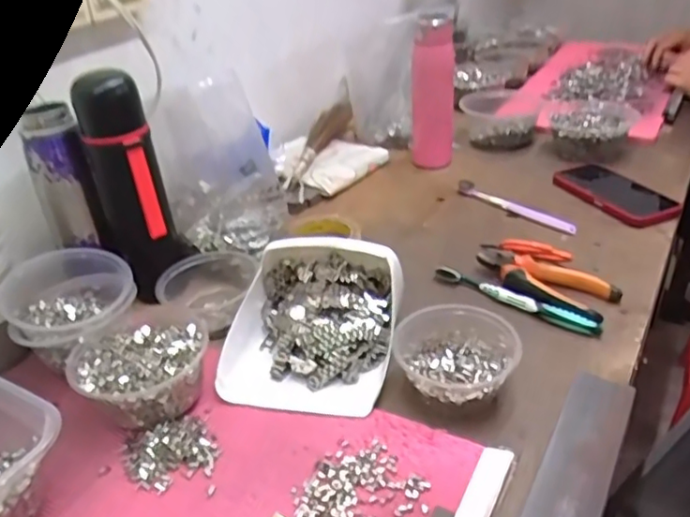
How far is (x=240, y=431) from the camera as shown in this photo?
1.675 ft

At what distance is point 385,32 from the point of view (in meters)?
1.023

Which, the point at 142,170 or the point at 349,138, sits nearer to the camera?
the point at 142,170

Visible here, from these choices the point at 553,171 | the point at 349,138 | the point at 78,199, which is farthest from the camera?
the point at 349,138

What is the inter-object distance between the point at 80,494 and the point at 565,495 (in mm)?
363

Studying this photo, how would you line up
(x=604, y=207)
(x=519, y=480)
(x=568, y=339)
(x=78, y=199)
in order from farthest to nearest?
(x=604, y=207), (x=78, y=199), (x=568, y=339), (x=519, y=480)

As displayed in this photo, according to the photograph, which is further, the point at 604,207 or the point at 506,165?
the point at 506,165

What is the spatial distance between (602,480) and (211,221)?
0.491 meters

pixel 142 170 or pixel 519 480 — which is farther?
pixel 142 170

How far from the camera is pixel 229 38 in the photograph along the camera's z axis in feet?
3.192

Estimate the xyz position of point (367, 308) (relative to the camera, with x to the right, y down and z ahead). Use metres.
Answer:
(0.021, 0.048, 0.585)

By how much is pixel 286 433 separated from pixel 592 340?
30.3 cm

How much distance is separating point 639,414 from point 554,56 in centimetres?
82.3

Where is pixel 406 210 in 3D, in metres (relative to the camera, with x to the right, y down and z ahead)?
(0.082, -0.065, 0.820)

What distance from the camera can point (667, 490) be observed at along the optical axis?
95.7cm

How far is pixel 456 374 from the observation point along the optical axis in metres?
0.536

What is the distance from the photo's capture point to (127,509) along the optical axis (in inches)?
17.82

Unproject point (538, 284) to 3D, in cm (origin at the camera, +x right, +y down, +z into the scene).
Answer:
(20.2, 2.7, 63.8)

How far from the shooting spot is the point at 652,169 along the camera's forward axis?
0.879 m

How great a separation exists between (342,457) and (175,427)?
0.141m

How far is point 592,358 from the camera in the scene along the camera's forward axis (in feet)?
1.841

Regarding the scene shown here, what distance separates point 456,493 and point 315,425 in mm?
129

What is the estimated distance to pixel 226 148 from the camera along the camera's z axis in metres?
0.702
